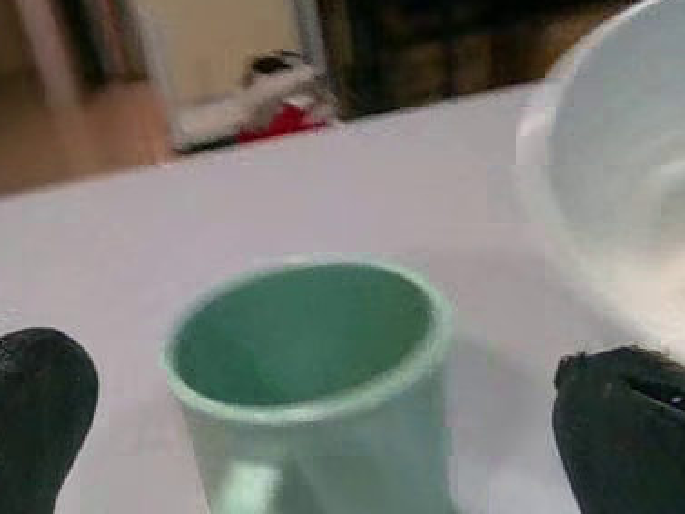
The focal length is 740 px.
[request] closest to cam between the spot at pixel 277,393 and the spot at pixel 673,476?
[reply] the spot at pixel 673,476
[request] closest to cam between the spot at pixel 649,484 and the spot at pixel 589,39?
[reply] the spot at pixel 649,484
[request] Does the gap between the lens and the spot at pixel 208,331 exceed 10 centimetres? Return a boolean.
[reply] true
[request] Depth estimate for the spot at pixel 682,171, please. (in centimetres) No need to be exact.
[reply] approximately 26 centimetres
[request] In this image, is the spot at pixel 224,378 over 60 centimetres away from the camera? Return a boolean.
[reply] false
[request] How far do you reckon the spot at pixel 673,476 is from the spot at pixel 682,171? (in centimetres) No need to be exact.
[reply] approximately 20 centimetres
